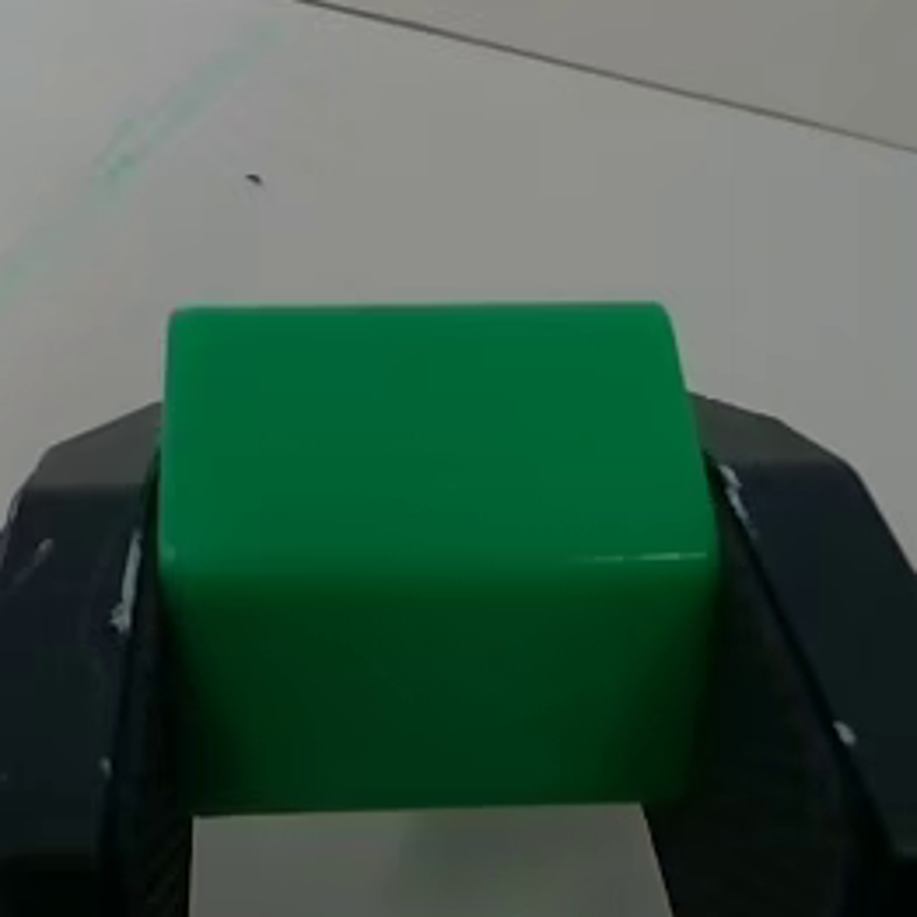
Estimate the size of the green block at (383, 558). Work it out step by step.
Actual size ≈ 2.8 cm
Edge pixels: (159, 561), (715, 554)
Size in pixels = √((715 - 159)² + (561 - 554)²) = 556 px
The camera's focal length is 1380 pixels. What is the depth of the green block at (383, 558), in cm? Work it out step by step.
Distance = focal length × actual size / size in pixels = 1380 × 2.8 / 556 = 6.9 cm
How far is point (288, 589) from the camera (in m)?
0.069
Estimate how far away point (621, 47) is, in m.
0.168
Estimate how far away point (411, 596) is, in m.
0.069
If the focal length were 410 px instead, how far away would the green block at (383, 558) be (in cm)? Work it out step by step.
Distance = focal length × actual size / size in pixels = 410 × 2.8 / 556 = 2.1 cm
